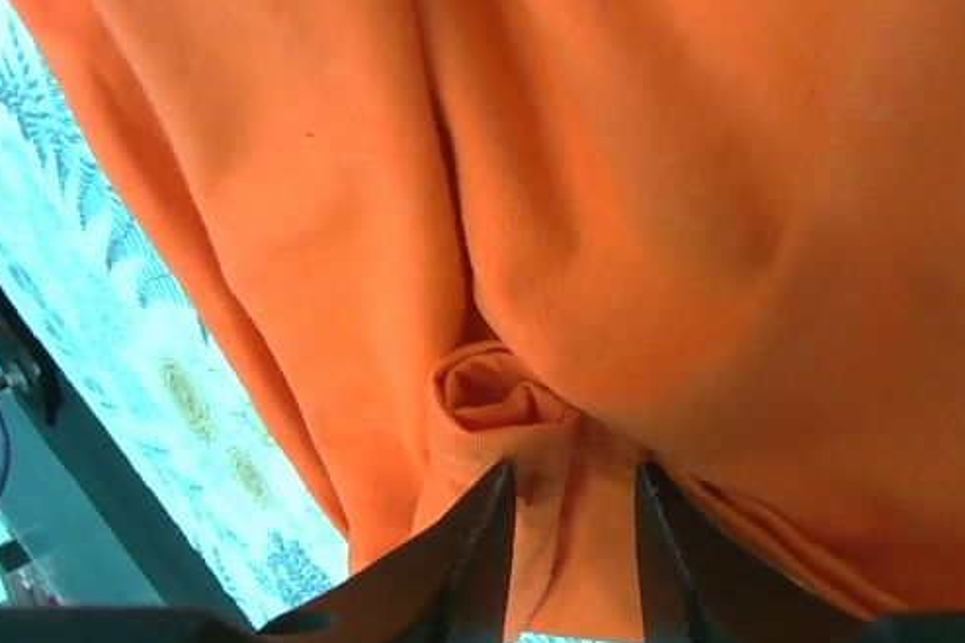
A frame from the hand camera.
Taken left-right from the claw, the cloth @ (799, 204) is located 1.2in to the right.
